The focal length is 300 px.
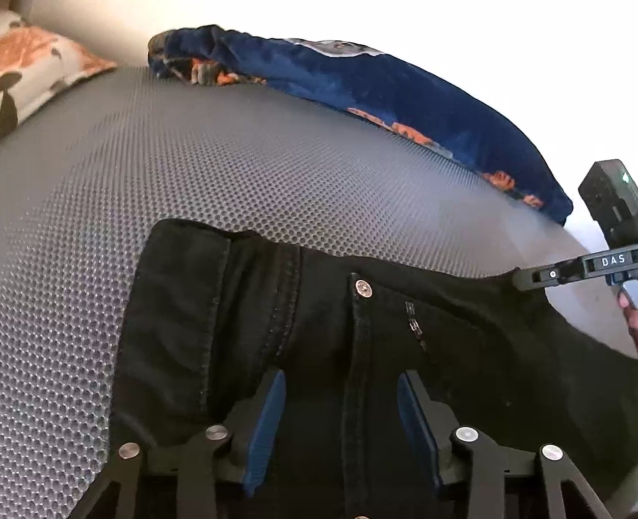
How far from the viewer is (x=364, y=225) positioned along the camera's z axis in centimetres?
24.4

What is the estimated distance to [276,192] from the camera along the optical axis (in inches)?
9.28

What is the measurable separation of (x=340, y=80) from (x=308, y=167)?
177mm

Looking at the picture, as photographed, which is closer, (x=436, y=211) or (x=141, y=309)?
(x=141, y=309)

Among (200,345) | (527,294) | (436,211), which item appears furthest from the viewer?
(436,211)

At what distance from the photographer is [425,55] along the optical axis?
0.393 meters

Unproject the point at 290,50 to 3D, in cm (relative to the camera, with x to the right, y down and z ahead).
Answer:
(-4.2, -28.4, 33.6)

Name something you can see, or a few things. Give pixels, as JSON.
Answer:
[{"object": "grey mesh mattress", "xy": [190, 170]}]

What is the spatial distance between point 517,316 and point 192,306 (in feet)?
0.781

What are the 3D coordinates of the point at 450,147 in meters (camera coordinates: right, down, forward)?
(0.197, -0.177, 0.411)

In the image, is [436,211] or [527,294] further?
[436,211]

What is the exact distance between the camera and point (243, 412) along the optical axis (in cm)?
8.3

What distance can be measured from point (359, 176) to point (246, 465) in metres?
0.278

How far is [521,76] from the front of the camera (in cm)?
37.8

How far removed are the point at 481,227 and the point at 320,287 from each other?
0.886 ft

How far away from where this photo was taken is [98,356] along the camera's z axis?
0.369 feet

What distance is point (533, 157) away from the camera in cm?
42.3

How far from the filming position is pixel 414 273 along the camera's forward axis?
0.604ft
